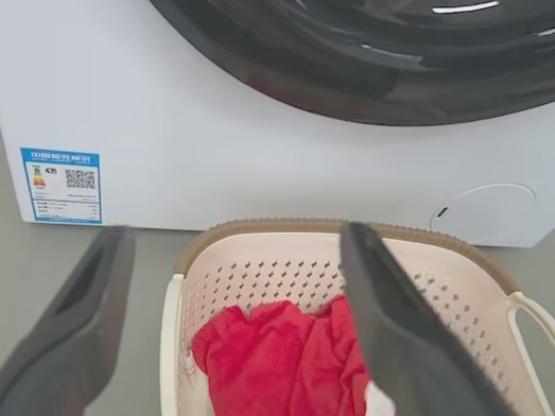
Seen from the camera, pixel (63, 12) lies at a depth of 0.331 m.
The range from the camera to pixel (505, 45) is 0.372 m.
Pixel (32, 117) has a depth from the camera of 0.407 m.
Pixel (245, 403) sits deeper in the scene than pixel (10, 42), by 0.095 m.
Measured in 3D, the distance from pixel (63, 12) to pixel (32, 117) is 0.111 m.
Seen from the camera, pixel (313, 383) lies at a depth of 0.454 m.
The distance from the camera to pixel (189, 159) is 0.457 m.
